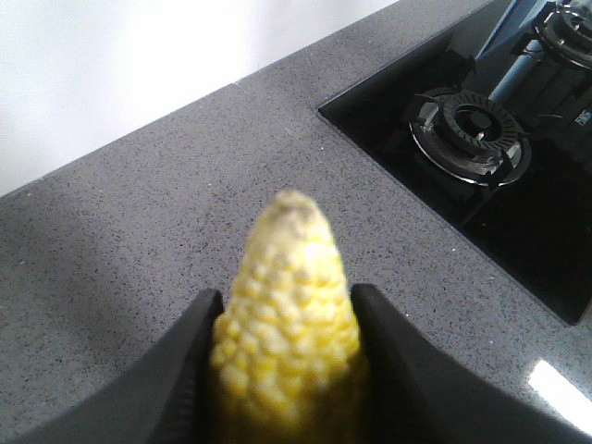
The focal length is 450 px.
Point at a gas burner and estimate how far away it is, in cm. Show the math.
Pixel: (463, 131)
Opposite edges: (410, 103), (525, 169)
Apparent span = √((525 - 410)² + (169 - 103)²) = 133 px
True span ≈ 18.2 cm
Depth = focal length · true span / apparent span = 450 · 18.2 / 133 = 61.6 cm
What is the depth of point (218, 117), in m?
0.579
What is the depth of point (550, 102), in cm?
73.2
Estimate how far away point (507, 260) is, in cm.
53.5
